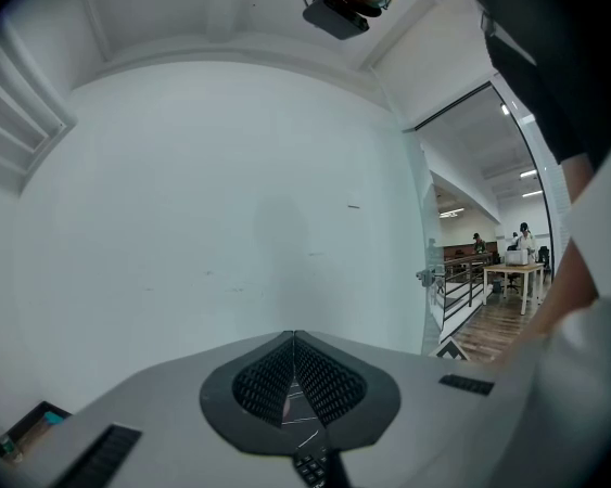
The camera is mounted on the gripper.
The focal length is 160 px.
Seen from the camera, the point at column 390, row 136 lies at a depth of 121.1 cm.
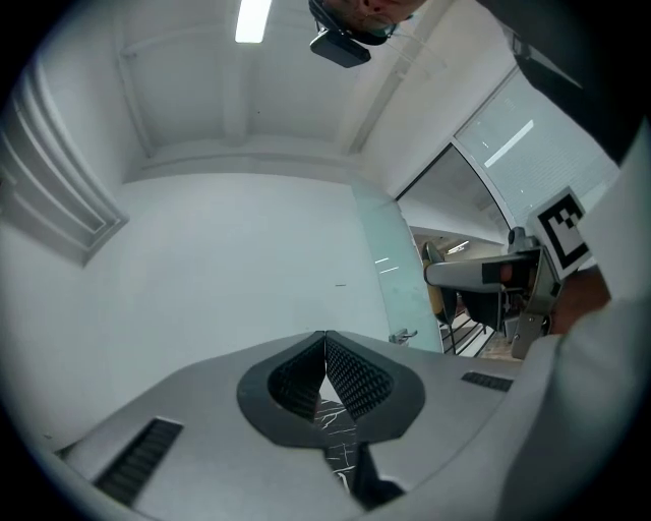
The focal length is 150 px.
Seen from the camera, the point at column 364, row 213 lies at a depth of 146.3 cm.
